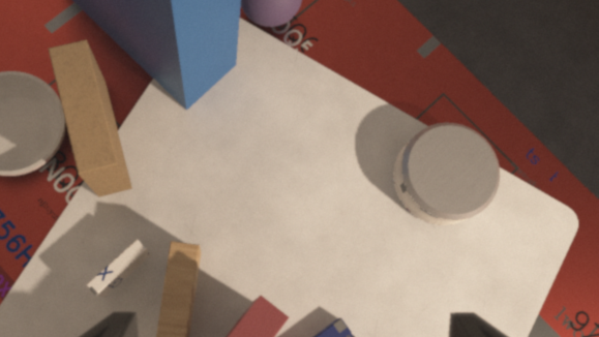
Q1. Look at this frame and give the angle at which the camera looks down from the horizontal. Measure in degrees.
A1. 73°.

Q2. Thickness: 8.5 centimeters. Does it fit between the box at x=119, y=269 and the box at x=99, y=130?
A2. No.

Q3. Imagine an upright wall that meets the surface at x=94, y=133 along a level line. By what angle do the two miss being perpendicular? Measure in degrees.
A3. 0°.

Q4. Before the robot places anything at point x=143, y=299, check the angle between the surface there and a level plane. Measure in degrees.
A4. 0°.

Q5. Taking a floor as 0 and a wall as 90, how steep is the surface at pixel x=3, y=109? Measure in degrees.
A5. 0°.

